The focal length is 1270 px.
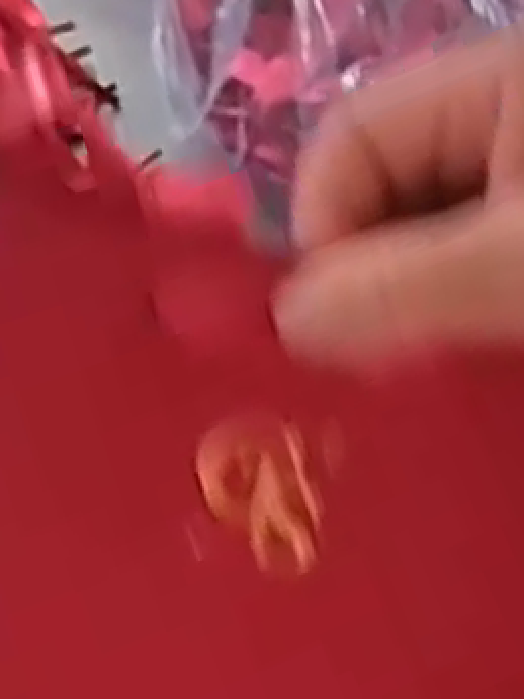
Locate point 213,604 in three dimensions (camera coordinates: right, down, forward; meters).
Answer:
(-0.010, 0.054, 0.280)

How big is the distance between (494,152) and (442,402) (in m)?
0.05

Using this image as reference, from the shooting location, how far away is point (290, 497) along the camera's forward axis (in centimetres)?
27.4

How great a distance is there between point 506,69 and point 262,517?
0.11 metres

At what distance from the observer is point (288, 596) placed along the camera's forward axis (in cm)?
28.0

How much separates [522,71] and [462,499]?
9.1 cm

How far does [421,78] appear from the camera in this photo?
25.8 centimetres

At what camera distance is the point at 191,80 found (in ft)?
1.72

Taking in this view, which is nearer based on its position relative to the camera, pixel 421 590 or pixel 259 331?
pixel 259 331

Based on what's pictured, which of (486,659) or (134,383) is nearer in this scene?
(134,383)

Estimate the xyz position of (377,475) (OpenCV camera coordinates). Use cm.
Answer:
(2.5, 2.6, 27.2)

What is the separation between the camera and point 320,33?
469 millimetres

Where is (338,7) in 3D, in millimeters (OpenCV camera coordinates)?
(29, -129, 468)

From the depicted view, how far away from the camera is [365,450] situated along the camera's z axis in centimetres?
27.0

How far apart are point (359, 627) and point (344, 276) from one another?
8.3 cm

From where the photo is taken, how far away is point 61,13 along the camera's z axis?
647 millimetres

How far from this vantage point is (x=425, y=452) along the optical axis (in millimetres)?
269

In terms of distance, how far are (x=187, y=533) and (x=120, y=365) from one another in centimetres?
4.2

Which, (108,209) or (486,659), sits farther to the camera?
(486,659)

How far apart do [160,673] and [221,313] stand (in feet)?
0.27

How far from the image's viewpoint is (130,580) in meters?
0.28
